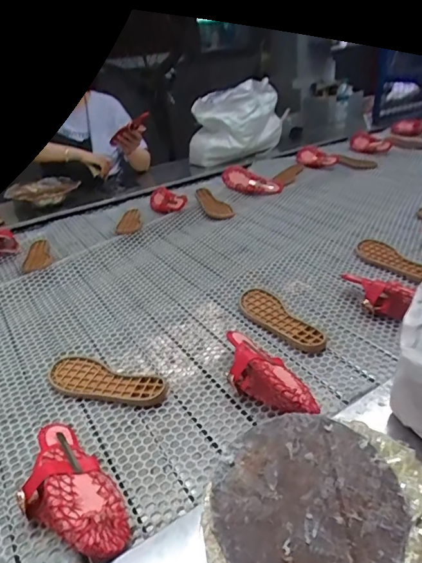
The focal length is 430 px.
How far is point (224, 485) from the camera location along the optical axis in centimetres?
42.9

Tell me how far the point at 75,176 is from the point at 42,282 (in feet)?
1.778

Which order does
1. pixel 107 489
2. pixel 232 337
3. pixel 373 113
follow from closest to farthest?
pixel 107 489 → pixel 232 337 → pixel 373 113

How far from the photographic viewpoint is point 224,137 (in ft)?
5.008

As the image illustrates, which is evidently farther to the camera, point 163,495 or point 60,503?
point 163,495

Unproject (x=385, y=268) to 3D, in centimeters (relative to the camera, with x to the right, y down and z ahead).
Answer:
(36.5, -2.6, 90.4)

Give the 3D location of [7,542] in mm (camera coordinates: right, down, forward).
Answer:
(-234, 299, 495)

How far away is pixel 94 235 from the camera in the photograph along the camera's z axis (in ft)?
4.007

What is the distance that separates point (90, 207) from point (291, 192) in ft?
2.159

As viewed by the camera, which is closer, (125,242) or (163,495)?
(163,495)

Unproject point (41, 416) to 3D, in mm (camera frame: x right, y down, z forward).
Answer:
(-261, 208, 664)

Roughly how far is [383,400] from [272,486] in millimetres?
245

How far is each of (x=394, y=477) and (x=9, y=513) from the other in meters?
0.446

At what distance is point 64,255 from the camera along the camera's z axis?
3.699 ft

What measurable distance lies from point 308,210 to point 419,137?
0.655 m

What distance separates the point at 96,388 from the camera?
0.692 m

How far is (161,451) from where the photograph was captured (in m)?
0.587

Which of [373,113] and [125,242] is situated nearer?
[125,242]

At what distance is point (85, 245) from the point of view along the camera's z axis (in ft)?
3.837

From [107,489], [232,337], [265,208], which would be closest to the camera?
[107,489]

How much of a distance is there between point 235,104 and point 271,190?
36.7cm

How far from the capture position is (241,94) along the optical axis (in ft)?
4.754

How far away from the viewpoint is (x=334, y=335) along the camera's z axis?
0.760m
